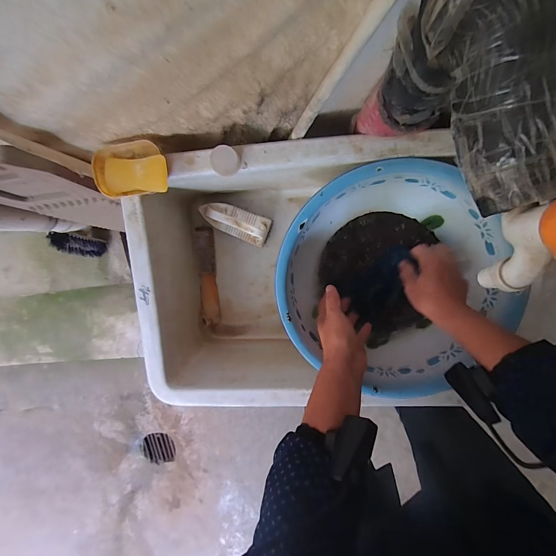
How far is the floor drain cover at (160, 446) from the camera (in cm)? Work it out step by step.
Edges: (141, 448), (175, 448)
Actual size parallel to the image plane ≈ 16.5 cm
Apparent size = 175 − 141 = 34 px
Focal length ≈ 300 px
Depth = focal length × actual size ÷ apparent size = 300 × 16.5 ÷ 34 = 145.6 cm
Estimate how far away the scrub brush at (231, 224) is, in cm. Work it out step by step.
Edges: (198, 209), (268, 234)
Actual size parallel to the image plane ≈ 14.8 cm
Apparent size = √((268 − 198)² + (234 − 209)²) = 74 px
Depth = focal length × actual size ÷ apparent size = 300 × 14.8 ÷ 74 = 60.0 cm
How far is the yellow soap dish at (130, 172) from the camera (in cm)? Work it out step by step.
Edges: (91, 168), (167, 168)
Actual size parallel to the image plane ≈ 10.7 cm
Apparent size = 167 − 91 = 76 px
Depth = focal length × actual size ÷ apparent size = 300 × 10.7 ÷ 76 = 42.2 cm
